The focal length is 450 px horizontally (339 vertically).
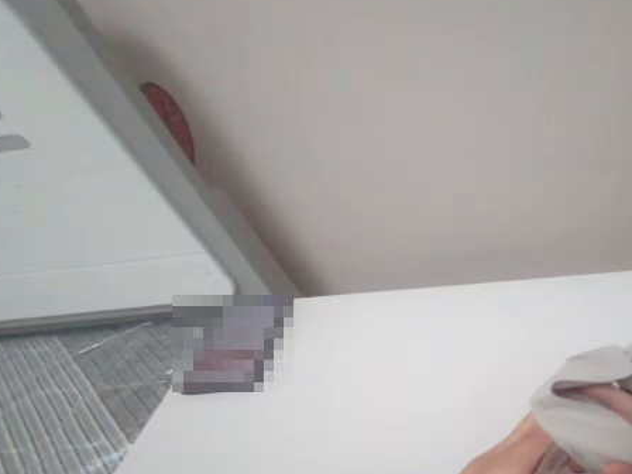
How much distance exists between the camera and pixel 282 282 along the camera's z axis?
0.912 m

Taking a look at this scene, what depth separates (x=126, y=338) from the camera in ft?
2.933

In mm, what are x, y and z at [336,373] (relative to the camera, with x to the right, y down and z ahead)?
(12, 164, 409)

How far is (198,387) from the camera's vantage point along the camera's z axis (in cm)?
44.2

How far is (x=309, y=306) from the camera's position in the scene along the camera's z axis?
528mm

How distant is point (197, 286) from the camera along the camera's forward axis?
876 mm

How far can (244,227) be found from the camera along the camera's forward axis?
0.847m

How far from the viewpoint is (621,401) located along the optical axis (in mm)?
178

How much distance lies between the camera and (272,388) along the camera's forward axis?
0.420 meters

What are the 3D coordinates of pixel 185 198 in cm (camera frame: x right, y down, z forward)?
(-17.0, -6.0, 77.5)

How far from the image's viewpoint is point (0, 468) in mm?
685
